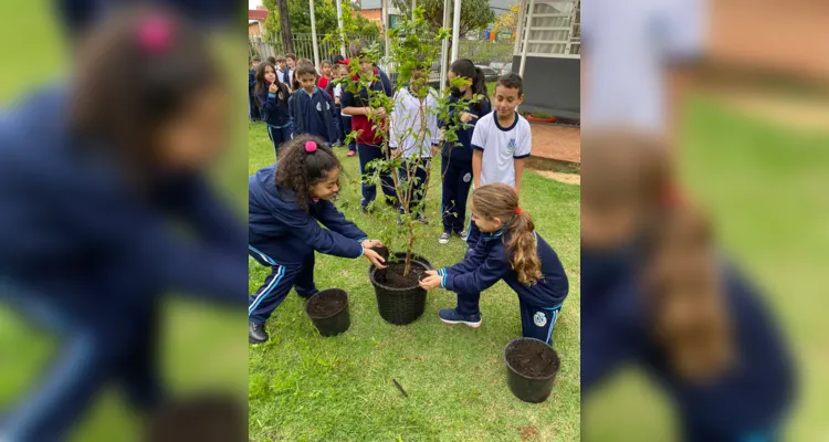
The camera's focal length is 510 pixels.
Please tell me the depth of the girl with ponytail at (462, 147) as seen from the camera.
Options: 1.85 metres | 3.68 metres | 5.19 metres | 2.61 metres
3.68 metres

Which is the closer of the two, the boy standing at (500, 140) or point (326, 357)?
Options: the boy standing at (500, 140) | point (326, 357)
point (326, 357)

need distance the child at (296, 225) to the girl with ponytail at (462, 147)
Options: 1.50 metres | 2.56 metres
1.50 metres

